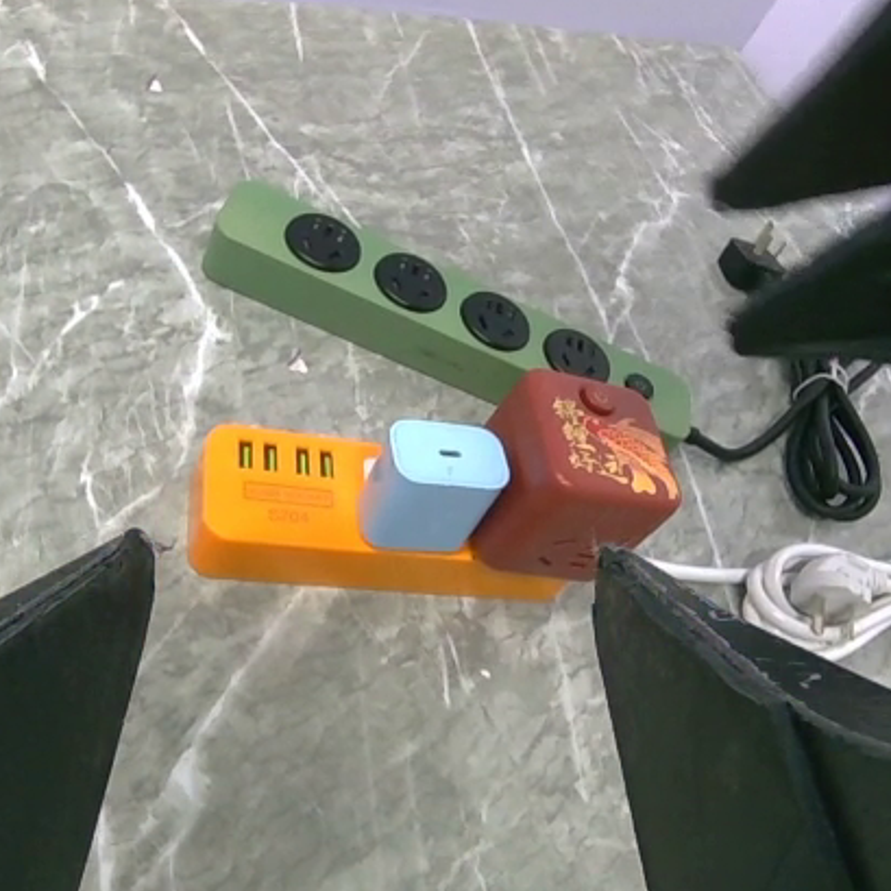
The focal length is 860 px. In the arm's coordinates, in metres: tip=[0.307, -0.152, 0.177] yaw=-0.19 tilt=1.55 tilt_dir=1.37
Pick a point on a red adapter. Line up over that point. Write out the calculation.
Red adapter: at (593, 486)
Spot straight below the gripper: (201, 814)
Error right in the image ~ 0.099 m
Error up in the image ~ 0.092 m
Image right, in the arm's axes = (cos(yaw), sin(yaw)) = (cos(-0.19), sin(-0.19)) = (0.982, -0.189)
Image up, in the arm's axes = (-sin(yaw), cos(yaw)) = (0.189, 0.982)
Move = error right * image right + error up * image up = 0.099 * (0.982, -0.189) + 0.092 * (0.189, 0.982) = (0.115, 0.072) m
Target = tip + move = (0.307, -0.152) + (0.115, 0.072) = (0.422, -0.080) m
Length of the move = sqrt(0.115**2 + 0.072**2) = 0.136 m
Lined up already (within 0.02 m)? 0.136 >= 0.02, so no
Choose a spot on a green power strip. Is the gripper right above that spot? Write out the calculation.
Green power strip: at (284, 253)
Spot straight below the gripper: (201, 814)
Error right in the image ~ -0.007 m (as if seen from straight overhead; perspective puts the point's pixel right of the landing spot)
Error up in the image ~ 0.233 m
Image right, in the arm's axes = (cos(yaw), sin(yaw)) = (cos(-0.19), sin(-0.19)) = (0.982, -0.189)
Image up, in the arm's axes = (-sin(yaw), cos(yaw)) = (0.189, 0.982)
Move = error right * image right + error up * image up = -0.007 * (0.982, -0.189) + 0.233 * (0.189, 0.982) = (0.037, 0.230) m
Target = tip + move = (0.307, -0.152) + (0.037, 0.230) = (0.344, 0.078) m
Length of the move = sqrt(0.037**2 + 0.230**2) = 0.233 m
Lined up (within 0.02 m)? 0.233 >= 0.02, so no
